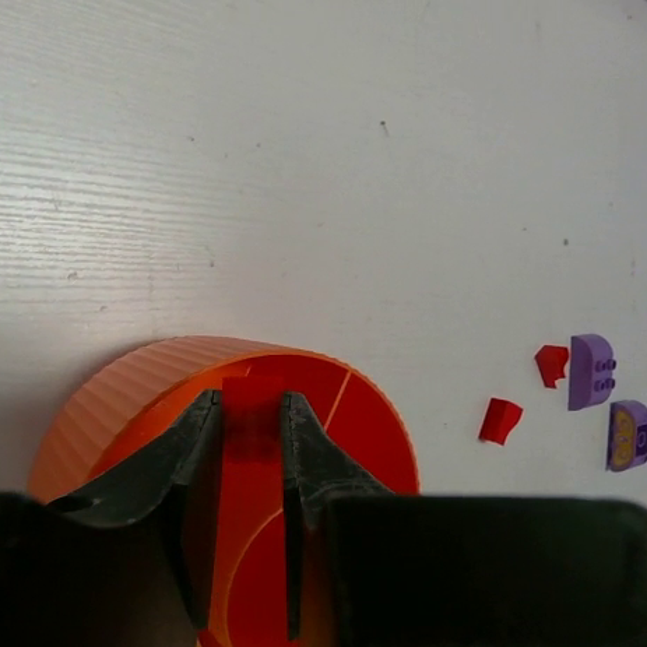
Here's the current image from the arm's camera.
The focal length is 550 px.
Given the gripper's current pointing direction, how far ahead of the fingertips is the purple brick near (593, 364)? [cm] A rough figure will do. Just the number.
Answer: 18
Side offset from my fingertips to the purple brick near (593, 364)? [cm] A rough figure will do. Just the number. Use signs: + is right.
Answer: +26
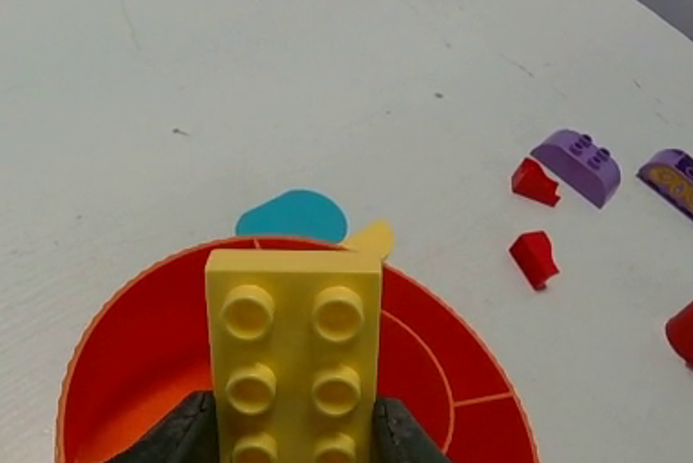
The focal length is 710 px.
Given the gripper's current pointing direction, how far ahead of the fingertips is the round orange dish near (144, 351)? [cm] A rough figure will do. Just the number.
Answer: 7
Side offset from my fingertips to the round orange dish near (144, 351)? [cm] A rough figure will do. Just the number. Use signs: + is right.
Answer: -6
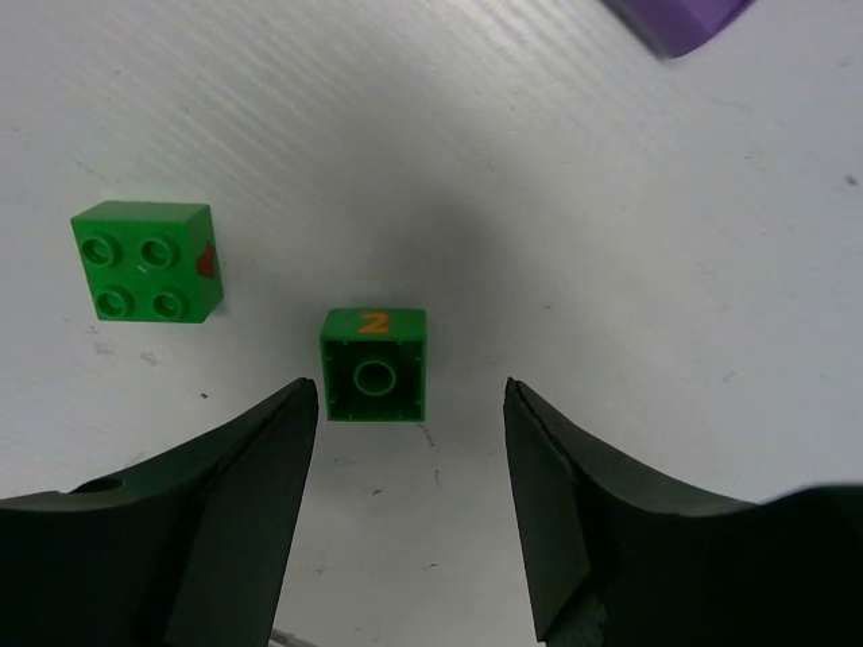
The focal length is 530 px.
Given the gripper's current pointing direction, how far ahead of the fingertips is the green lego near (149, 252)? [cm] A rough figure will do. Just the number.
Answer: 3
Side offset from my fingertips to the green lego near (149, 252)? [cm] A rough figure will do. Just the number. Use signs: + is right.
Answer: -7
